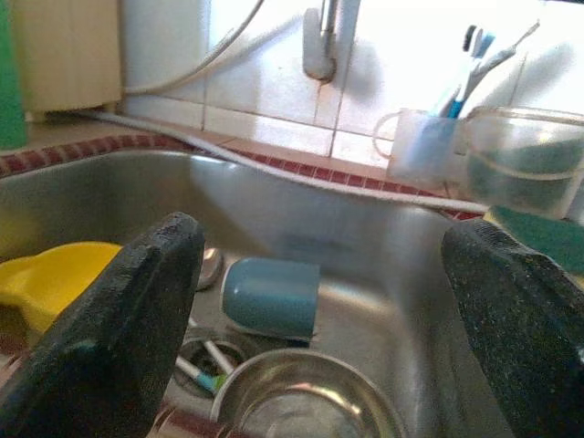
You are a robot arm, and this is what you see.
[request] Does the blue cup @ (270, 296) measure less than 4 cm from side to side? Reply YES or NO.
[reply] NO
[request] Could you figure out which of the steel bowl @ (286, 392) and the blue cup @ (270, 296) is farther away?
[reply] the blue cup
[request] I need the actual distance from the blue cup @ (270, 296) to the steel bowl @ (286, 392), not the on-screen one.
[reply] 8.7 cm
